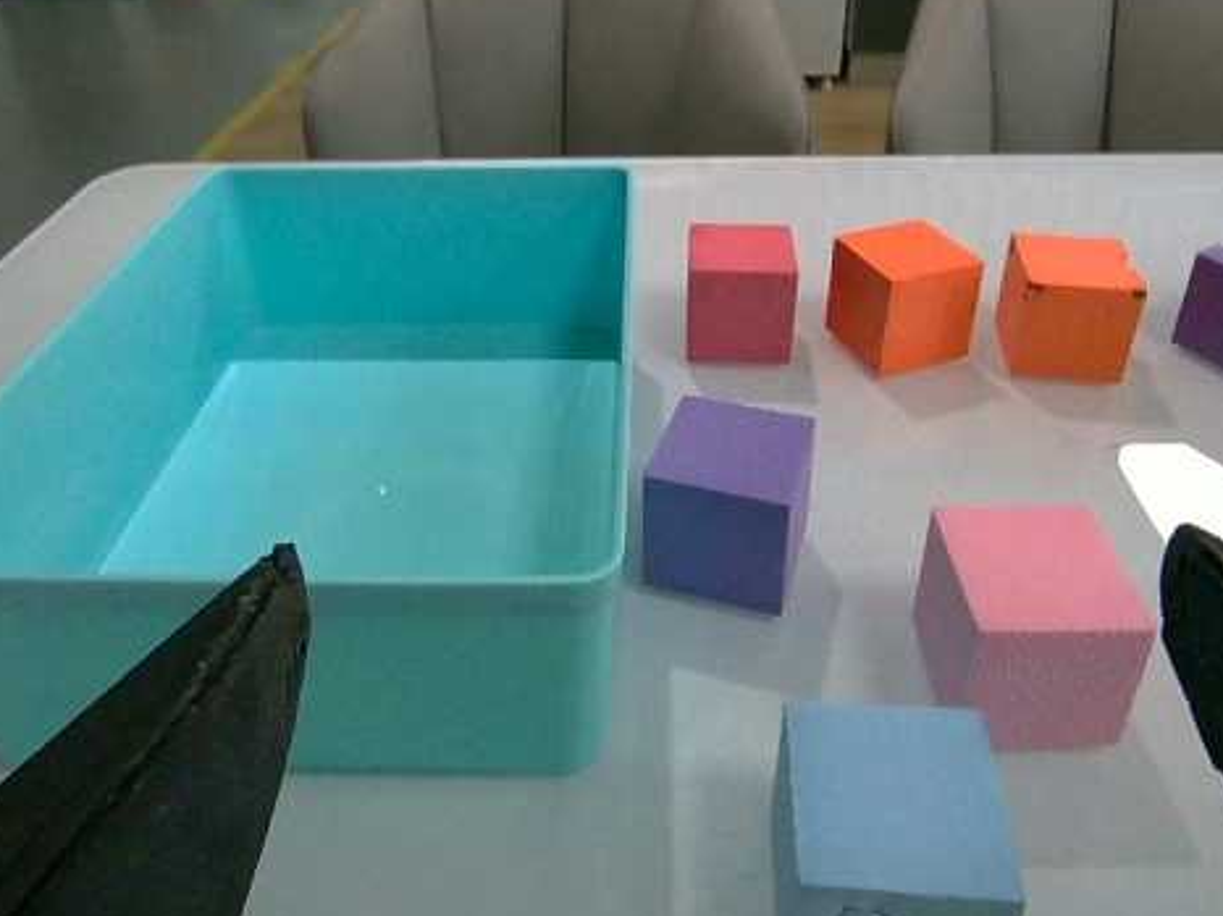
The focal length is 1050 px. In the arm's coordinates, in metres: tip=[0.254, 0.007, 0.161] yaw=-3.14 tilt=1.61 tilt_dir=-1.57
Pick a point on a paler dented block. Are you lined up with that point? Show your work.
Paler dented block: pixel (898, 817)
Going straight down, the gripper lands: below the picture
Offset right in the picture ≈ 0.076 m
Offset up in the picture ≈ 0.108 m
Picture right, in the arm's axes = (cos(yaw), sin(yaw)) = (cos(-3.14), sin(-3.14)) = (-1.000, -0.002)
Picture up, in the arm's axes = (-sin(yaw), cos(yaw)) = (0.002, -1.000)
Move = offset right * picture right + offset up * picture up = 0.076 * (-1.000, -0.002) + 0.108 * (0.002, -1.000) = (-0.076, -0.108) m
Goal = tip + move = (0.254, 0.007) + (-0.076, -0.108) = (0.178, -0.101) m
Length of the move = sqrt((-0.076)^2 + (-0.108)^2) = 0.132 m
Lined up (within 0.02 m)? 0.132 >= 0.02, so no
